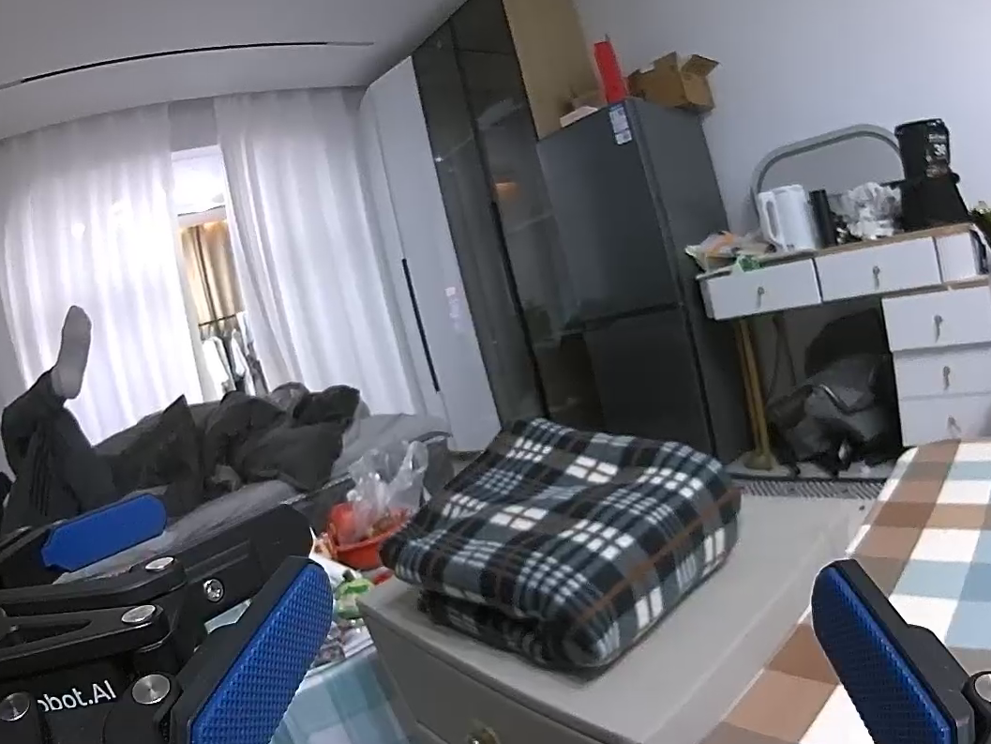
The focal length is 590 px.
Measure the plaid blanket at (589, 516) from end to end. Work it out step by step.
Actual span ~ 22.9 cm
Edge pixels: (464, 633), (670, 442)
Span in the image = sqrt((670 - 464)**2 + (633 - 442)**2) = 281 px
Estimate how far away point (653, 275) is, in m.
1.736
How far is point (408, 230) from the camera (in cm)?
253.4
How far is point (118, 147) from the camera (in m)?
1.953
